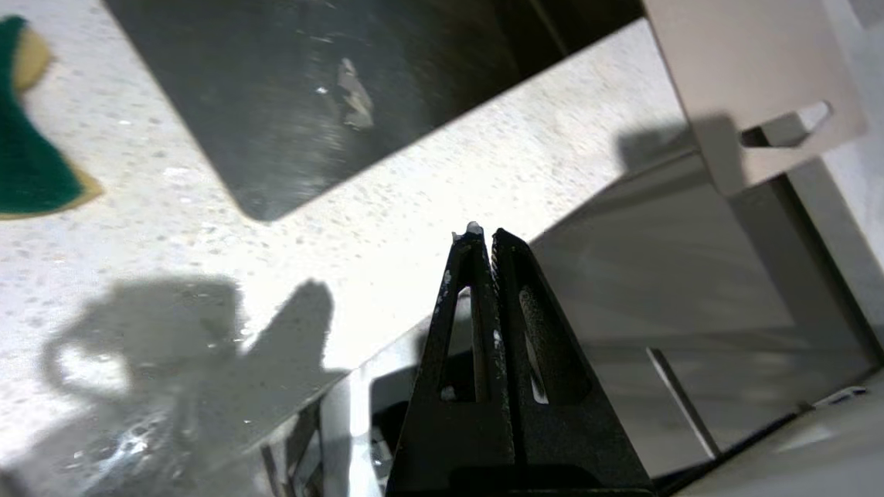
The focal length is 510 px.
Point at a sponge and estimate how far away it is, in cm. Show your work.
Location: (21, 182)
Edges: (26, 24), (26, 216)
Apparent size = 216 - 24 = 192 px
Physical size: about 9.5 cm
Distance from the camera = focal length * physical size / apparent size = 510 * 9.5 / 192 = 25.2 cm
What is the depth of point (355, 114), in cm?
53.7
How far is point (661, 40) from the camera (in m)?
0.45
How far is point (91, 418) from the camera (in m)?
0.24
